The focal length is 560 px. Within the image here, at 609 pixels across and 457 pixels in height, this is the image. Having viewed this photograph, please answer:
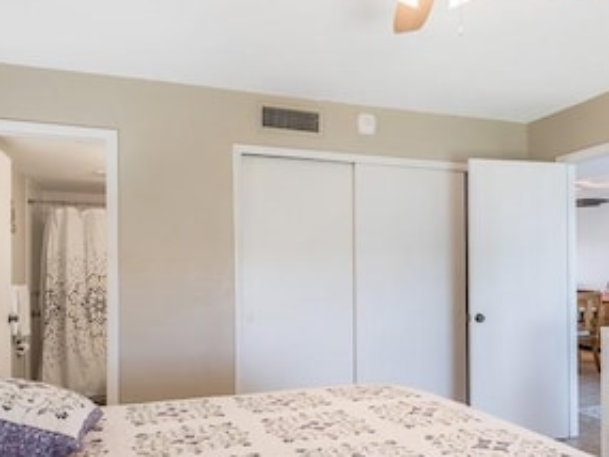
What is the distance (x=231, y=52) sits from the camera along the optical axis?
297 centimetres

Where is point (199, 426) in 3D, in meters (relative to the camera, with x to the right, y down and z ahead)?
(-0.32, 0.63, 1.76)

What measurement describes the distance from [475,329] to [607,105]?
166cm

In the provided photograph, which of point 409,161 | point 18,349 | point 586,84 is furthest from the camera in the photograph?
point 18,349

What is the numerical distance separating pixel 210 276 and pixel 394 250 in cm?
127

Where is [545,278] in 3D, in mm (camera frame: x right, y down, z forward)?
(1707, 358, 3715)

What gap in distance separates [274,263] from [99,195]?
11.8 ft

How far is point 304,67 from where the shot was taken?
3146mm

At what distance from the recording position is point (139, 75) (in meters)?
3.36

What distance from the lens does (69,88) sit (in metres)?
3.30

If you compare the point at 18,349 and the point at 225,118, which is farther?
the point at 18,349

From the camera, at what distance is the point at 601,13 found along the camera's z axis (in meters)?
2.37

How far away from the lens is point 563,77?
10.4ft

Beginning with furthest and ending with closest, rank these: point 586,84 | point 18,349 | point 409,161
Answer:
point 18,349
point 409,161
point 586,84

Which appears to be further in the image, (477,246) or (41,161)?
(41,161)

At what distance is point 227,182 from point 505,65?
175 centimetres

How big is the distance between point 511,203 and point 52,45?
2852 mm

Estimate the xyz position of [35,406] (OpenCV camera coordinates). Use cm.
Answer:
(-68, 47, 149)

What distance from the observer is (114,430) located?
172 centimetres

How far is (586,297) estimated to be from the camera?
6.20 m

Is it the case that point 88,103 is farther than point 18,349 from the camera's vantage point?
No

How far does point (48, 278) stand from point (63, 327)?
1.60 feet

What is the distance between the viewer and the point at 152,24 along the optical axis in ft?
8.83
